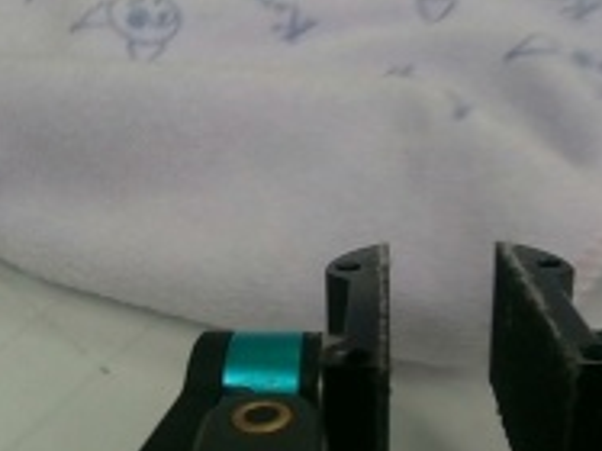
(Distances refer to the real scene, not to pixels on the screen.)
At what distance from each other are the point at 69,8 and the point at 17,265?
0.10 m

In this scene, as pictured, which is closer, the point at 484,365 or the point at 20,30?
the point at 484,365

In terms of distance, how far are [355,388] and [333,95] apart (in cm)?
9.4

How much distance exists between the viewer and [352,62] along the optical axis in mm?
192

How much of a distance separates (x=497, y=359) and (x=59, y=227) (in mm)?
104

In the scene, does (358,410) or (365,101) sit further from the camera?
(365,101)

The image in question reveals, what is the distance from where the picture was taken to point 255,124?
0.504ft

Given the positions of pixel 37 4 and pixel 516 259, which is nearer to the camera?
pixel 516 259

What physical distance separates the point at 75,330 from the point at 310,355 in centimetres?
8.0

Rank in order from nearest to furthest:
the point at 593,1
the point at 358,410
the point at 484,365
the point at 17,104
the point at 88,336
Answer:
the point at 358,410
the point at 484,365
the point at 88,336
the point at 17,104
the point at 593,1

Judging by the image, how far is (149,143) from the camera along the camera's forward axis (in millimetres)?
160

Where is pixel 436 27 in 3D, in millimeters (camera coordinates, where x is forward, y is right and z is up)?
(200, 39, 56)

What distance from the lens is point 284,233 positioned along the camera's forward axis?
13.6cm

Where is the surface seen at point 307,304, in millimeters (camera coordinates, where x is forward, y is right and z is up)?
(129, 2, -15)

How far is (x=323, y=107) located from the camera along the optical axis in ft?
0.50

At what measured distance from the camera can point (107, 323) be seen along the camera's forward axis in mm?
146

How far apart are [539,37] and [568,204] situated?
2.87 inches

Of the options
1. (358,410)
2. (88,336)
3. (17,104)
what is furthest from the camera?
(17,104)

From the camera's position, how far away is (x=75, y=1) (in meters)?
0.22

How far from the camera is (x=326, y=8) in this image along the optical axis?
8.26 inches

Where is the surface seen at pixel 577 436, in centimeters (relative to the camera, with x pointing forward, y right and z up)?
(7.0, 2.9, -2.2)

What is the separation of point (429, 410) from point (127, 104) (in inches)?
3.70

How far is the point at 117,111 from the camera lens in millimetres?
162
